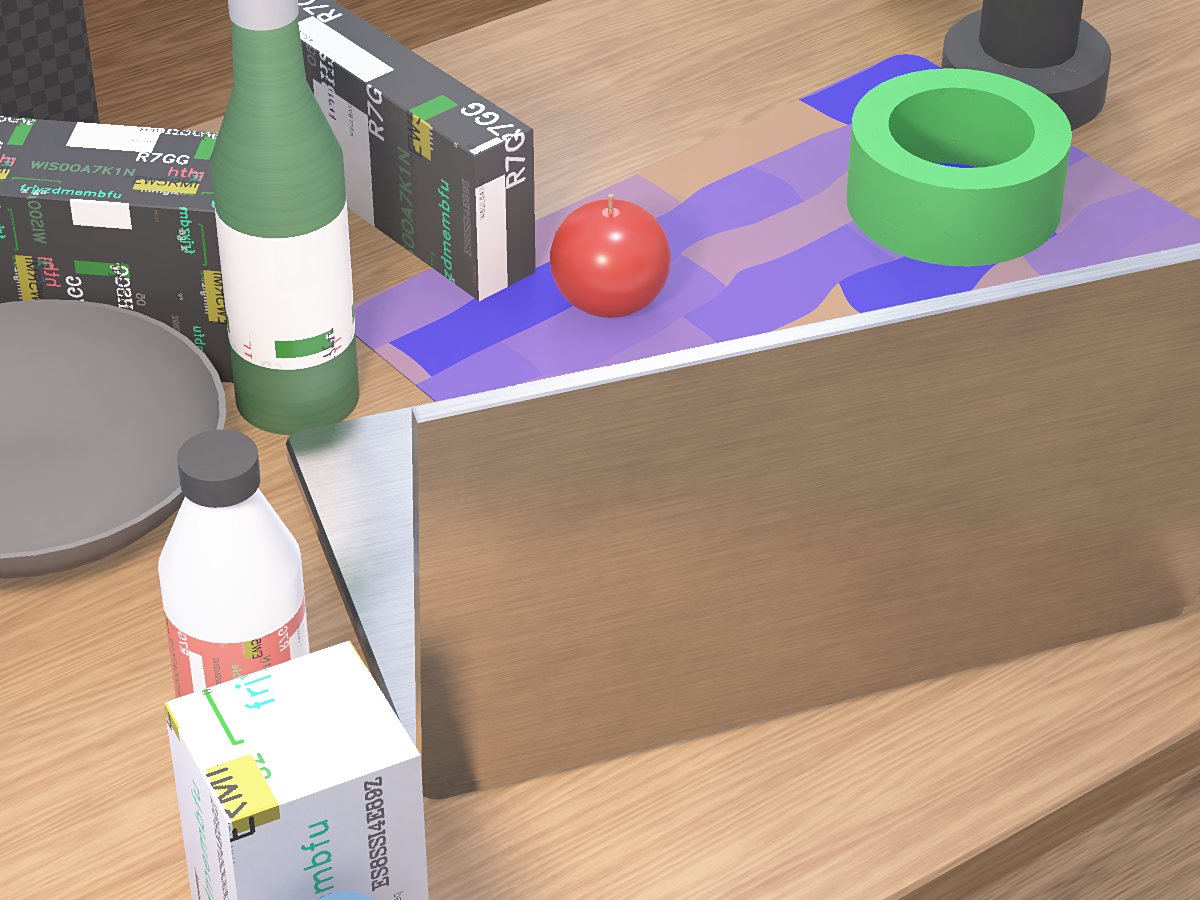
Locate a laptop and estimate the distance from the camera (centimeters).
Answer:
(769, 518), 105.2 centimeters

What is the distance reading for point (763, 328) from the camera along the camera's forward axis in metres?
1.360

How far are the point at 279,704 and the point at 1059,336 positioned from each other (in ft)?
1.064

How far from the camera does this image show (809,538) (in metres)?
1.070

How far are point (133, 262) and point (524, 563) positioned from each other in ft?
1.151

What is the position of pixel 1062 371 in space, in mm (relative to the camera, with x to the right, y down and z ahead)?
(178, -30, 1047)

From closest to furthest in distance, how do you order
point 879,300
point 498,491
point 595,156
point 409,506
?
point 498,491
point 409,506
point 879,300
point 595,156

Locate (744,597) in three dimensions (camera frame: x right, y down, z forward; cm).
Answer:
(5.8, 5.9, 108.3)

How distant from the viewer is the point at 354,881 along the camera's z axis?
0.981 m

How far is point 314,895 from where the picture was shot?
97.6 centimetres

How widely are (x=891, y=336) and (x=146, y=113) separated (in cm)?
194.6

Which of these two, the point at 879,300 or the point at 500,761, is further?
the point at 879,300

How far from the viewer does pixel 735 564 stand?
3.497 feet

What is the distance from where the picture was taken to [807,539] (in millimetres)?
1070

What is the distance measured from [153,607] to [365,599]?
0.096m

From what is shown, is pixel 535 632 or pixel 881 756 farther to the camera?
pixel 881 756

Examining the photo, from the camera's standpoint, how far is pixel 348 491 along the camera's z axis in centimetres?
124.5

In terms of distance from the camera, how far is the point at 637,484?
101.2 centimetres

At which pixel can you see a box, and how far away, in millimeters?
[423, 152], 1354 millimeters
